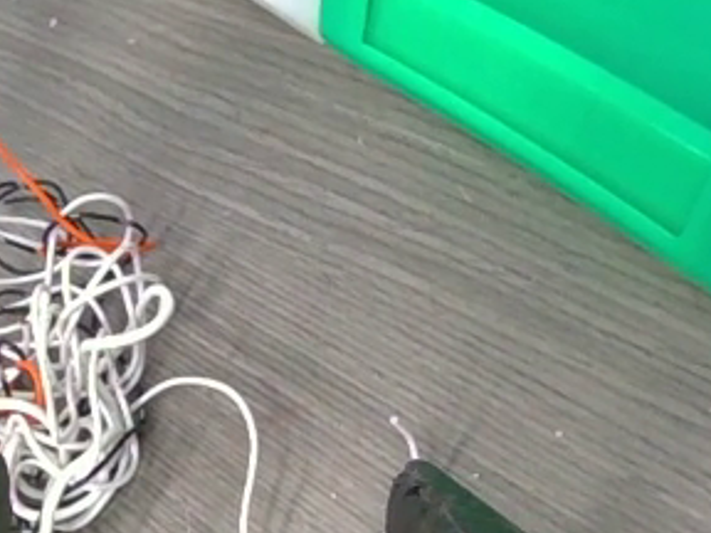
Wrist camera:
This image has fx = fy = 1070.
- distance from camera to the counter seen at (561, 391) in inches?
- Approximately 9.9 in.
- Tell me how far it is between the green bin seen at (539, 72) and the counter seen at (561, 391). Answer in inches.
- Approximately 2.9 in.
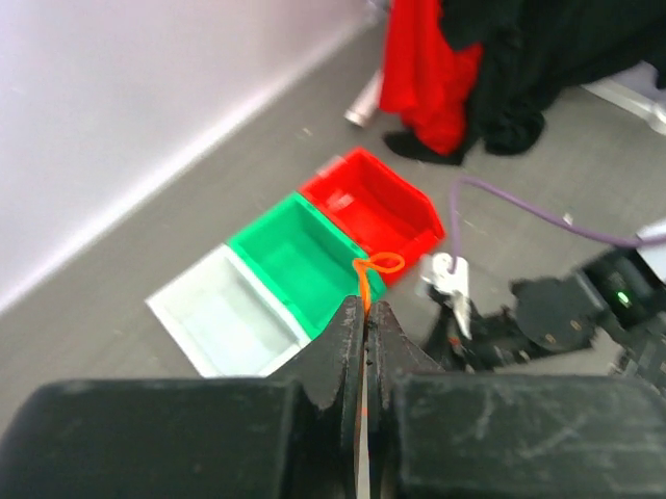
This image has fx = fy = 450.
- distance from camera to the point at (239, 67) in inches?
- Approximately 30.8 in.
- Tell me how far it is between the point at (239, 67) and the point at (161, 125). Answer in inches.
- Approximately 6.6 in.
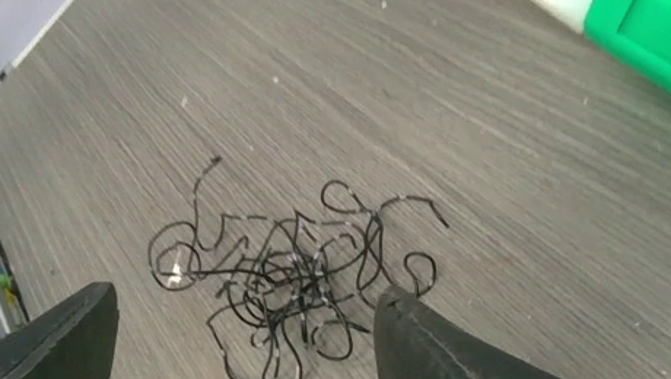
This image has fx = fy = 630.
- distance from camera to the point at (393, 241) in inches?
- Approximately 11.5 in.
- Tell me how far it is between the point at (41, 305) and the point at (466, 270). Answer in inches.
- Approximately 10.6 in.
